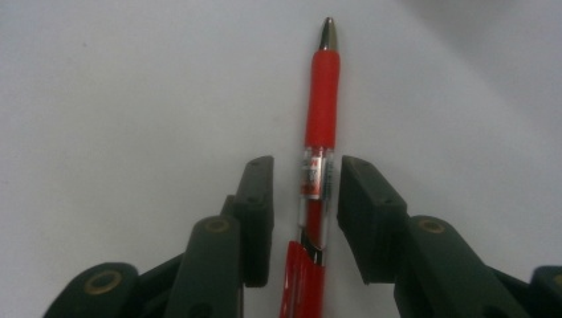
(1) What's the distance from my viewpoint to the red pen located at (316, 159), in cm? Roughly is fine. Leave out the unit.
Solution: 11
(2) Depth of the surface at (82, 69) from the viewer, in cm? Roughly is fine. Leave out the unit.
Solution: 13
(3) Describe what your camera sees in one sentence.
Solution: A red pen with a silver tip lies on a plain whitish surface, between the two dark fingers of my gripper.
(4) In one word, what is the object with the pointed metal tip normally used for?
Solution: Writing
